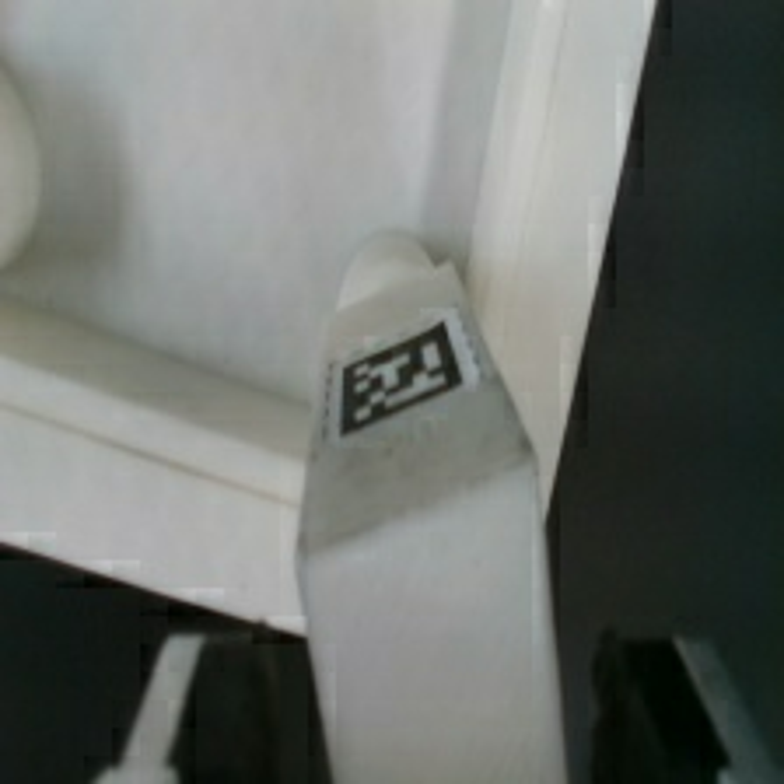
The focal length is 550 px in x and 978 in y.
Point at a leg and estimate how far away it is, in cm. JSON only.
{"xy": [414, 491], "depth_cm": 7.0}
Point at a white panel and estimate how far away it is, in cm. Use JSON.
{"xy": [211, 211], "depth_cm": 15.3}
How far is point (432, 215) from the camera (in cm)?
15.8
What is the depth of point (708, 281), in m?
0.173
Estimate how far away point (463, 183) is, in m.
0.158
